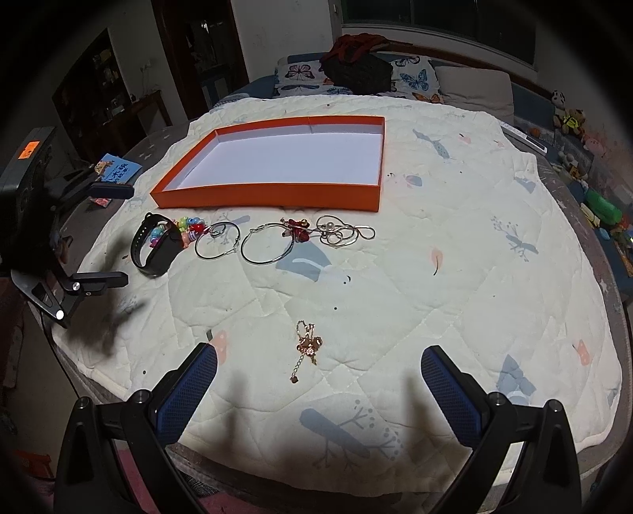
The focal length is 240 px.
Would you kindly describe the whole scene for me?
A white quilted cloth with bird and leaf designs covers a table, and on it are an orange-rimmed box with a white inside, a row of bracelets and other jewellery, and a small gold-coloured piece with a chain nearer the camera. Two dark gripper fingers reach in from the bottom, and another dark mechanical device stands at the left. Behind the table is a sofa with cushions and dark clothing on it, with soft toys off to the right.
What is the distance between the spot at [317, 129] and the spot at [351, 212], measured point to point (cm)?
Approx. 18.7 cm
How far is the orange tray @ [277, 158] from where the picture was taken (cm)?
Approx. 28.3 cm
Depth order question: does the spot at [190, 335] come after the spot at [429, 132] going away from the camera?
No
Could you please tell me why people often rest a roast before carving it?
Resting helps the meat keep more of its juices when it is cut.
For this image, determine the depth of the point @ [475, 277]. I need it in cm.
Approx. 15.5 cm
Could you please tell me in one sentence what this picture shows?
A robot gripper is over a table covered with a white patterned quilted cloth, where a shallow orange box and several pieces of jewellery are laid out.
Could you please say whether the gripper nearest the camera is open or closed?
It is open.
